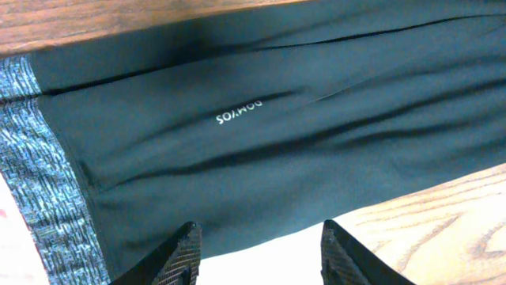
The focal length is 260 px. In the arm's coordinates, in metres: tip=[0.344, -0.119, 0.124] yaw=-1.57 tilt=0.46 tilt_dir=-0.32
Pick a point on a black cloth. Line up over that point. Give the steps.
Black cloth: at (261, 135)
Where the gripper would land: (230, 179)
Offset right in the picture ~ 0.026 m
Offset up in the picture ~ 0.038 m
Picture right, in the arm's axes = (cos(yaw), sin(yaw)) = (cos(-1.57), sin(-1.57)) = (0.001, -1.000)
Picture up, in the arm's axes = (-sin(yaw), cos(yaw)) = (1.000, 0.001)
Move = offset right * picture right + offset up * picture up = 0.026 * (0.001, -1.000) + 0.038 * (1.000, 0.001) = (0.038, -0.026) m
Goal = tip + move = (0.344, -0.119) + (0.038, -0.026) = (0.382, -0.145) m
Length of the move = sqrt(0.038**2 + (-0.026)**2) = 0.046 m
Lined up to begin with (within 0.02 m)? 0.046 >= 0.02, so no
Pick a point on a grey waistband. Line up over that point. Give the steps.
Grey waistband: at (43, 190)
Where the gripper would land: (230, 179)
Offset right in the picture ~ -0.135 m
Offset up in the picture ~ -0.004 m
Picture right, in the arm's axes = (cos(yaw), sin(yaw)) = (cos(-1.57), sin(-1.57)) = (0.001, -1.000)
Picture up, in the arm's axes = (-sin(yaw), cos(yaw)) = (1.000, 0.001)
Move = offset right * picture right + offset up * picture up = -0.135 * (0.001, -1.000) + (-0.004) * (1.000, 0.001) = (-0.004, 0.135) m
Goal = tip + move = (0.344, -0.119) + (-0.004, 0.135) = (0.340, 0.016) m
Length of the move = sqrt((-0.004)**2 + 0.135**2) = 0.135 m
Lined up to begin with (within 0.02 m)? 0.135 >= 0.02, so no
